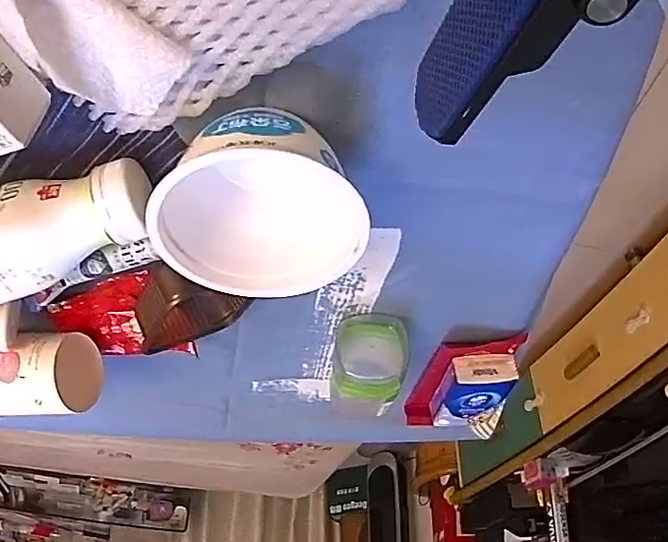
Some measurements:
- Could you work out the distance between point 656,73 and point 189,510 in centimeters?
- 260.3 cm.
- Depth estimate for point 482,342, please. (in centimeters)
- 46.5 cm.
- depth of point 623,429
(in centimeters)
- 161.4 cm.
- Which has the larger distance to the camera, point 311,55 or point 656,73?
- Point 656,73.
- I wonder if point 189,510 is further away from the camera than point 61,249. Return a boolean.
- True
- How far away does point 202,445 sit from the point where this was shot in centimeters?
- 201.4 cm.
